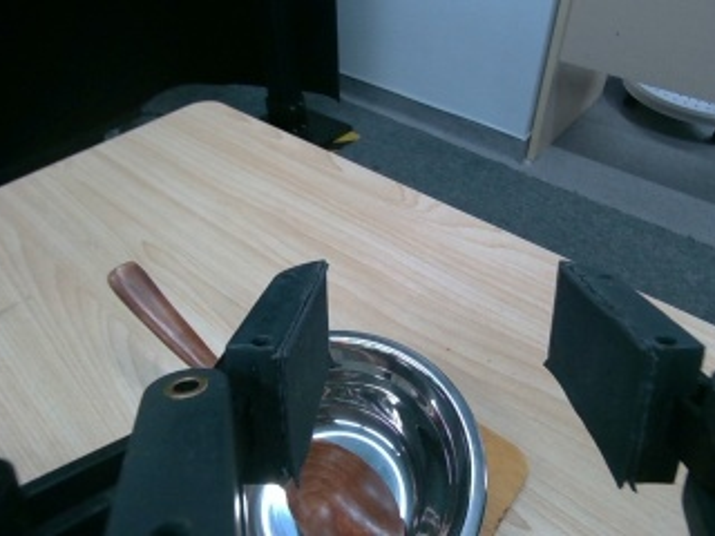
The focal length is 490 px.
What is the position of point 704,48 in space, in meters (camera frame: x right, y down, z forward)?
(0.787, -0.500, 1.024)

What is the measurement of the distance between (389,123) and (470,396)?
1.52 m

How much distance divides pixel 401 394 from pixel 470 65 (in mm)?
1422

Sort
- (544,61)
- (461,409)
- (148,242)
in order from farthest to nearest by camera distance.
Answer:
1. (544,61)
2. (148,242)
3. (461,409)

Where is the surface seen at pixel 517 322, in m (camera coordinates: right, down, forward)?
(0.106, 0.036, 0.312)

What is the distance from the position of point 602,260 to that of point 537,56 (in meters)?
0.59

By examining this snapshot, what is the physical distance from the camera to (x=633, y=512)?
0.23 m

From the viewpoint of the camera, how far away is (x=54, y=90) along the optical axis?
1.15 m

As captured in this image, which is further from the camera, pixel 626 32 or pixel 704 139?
pixel 704 139

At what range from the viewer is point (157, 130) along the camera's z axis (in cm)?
50.8

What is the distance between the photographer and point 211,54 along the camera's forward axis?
1.41m

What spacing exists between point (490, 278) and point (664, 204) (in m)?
1.26

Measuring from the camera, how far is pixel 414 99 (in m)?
1.67

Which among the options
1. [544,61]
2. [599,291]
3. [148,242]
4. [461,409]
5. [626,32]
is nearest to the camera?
[599,291]

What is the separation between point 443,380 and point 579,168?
56.37 inches

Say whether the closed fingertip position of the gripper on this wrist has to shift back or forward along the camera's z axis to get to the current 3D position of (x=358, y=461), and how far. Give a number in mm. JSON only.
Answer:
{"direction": "forward", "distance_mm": 122}

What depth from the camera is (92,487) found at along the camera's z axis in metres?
0.06

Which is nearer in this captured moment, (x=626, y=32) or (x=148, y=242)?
(x=148, y=242)

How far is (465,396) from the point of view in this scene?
0.28m

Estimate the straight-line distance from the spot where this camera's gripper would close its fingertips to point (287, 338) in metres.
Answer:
0.05

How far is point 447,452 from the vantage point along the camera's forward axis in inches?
8.45

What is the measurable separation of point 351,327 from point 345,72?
1.71 metres

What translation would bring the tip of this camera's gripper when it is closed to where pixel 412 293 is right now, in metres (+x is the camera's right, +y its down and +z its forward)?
(0.020, 0.011, 0.224)

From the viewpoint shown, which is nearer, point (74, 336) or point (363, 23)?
point (74, 336)

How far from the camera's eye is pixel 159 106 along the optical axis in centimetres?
149.0

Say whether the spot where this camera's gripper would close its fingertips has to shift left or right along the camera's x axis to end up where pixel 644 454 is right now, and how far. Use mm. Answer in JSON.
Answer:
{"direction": "right", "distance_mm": 24}

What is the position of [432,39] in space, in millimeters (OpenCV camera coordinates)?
(235, -713, 1488)
